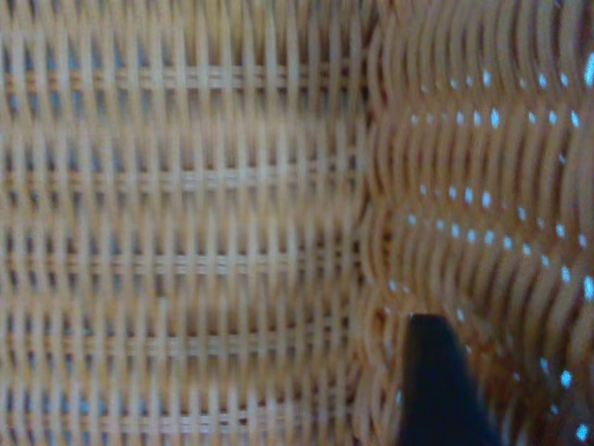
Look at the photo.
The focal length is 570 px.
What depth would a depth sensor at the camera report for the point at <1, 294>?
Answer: 17.7 centimetres
